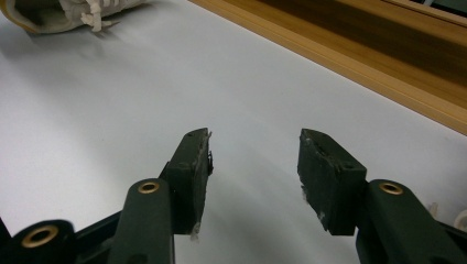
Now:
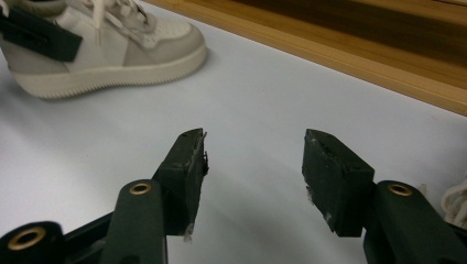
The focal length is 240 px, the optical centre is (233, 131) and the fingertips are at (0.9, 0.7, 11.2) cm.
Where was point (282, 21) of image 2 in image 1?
[302, 25]
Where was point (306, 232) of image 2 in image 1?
[303, 234]
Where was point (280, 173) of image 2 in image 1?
[277, 175]
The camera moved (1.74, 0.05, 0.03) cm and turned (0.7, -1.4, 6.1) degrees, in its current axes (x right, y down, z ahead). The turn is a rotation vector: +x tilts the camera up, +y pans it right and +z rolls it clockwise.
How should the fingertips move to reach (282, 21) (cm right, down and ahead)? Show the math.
In image 1: (302, 25)
Lens distortion: small
Without the rotation = (302, 25) rotated by (-0.7, 1.4, -6.1) degrees = (296, 21)
Parallax in x = 296 - 282 = 14 px
Pixels from centre = 296 - 233 = 63 px
Depth = (focal length * move right - pixels from centre * move ahead) / parallax = (240 * 1.74 - 63 * 0.03) / 14 = (417.6 - 1.89) / 14 = 415.71 / 14 = 29.7 cm
Right of the camera ~ 6.1 cm
Down from the camera ~ -13.8 cm
Offset = (right, down, depth) - fingertips = (6.1, -13.8, 29.7) - (0.9, 0.7, 11.2) = (5.2, -14.5, 18.5) cm
Between the fingers? no
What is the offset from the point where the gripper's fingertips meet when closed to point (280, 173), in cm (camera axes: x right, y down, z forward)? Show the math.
In image 1: (277, 175)
Lens distortion: small
Without the rotation = (277, 175) rotated by (-0.7, 1.4, -6.1) degrees = (288, 173)
Parallax in x = 288 - 280 = 8 px, too small to triangulate
Depth by eye ~ 16.1 cm
Right of the camera = (x - centre x) * depth / focal length = (280 - 233) * 16.1 / 240 = 3.2 cm
Down from the camera = (y - centre y) * depth / focal length = (173 - 131) * 16.1 / 240 = 2.8 cm
Offset = (right, down, depth) - fingertips = (3.2, 2.8, 16.1) - (0.9, 0.7, 11.2) = (2.3, 2.1, 4.9) cm
Between the fingers? no
